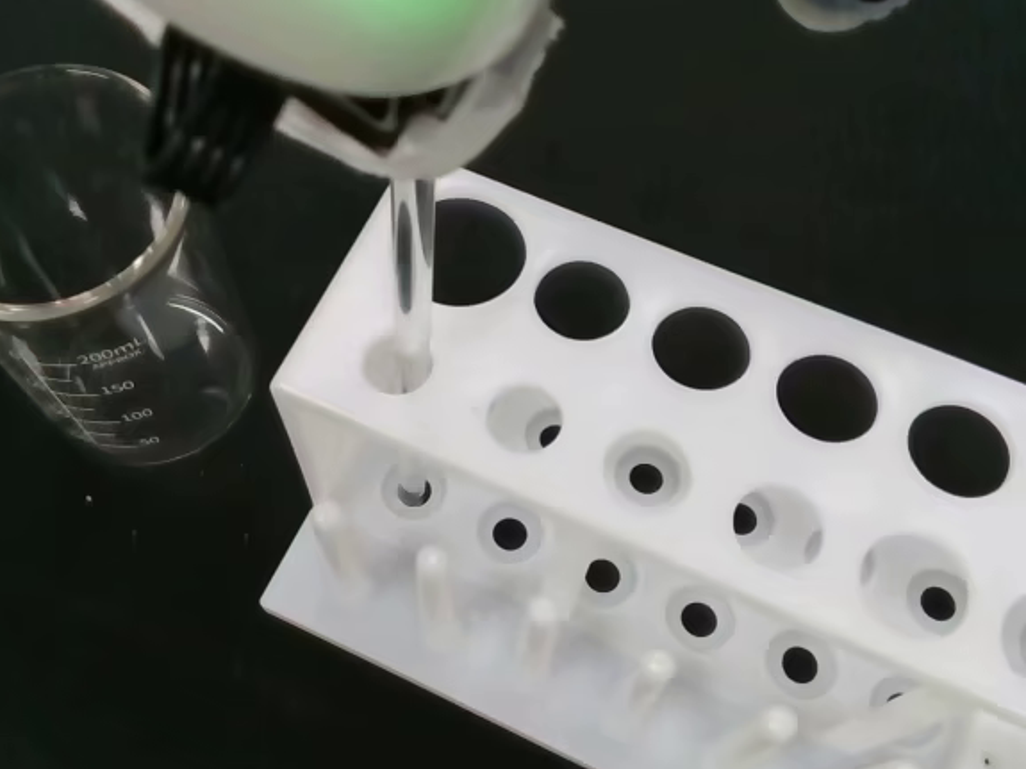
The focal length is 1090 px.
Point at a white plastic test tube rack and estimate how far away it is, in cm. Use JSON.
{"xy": [711, 554], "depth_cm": 21.9}
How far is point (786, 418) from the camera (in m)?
0.23
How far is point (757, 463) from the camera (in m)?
0.23
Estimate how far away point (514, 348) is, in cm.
23.9
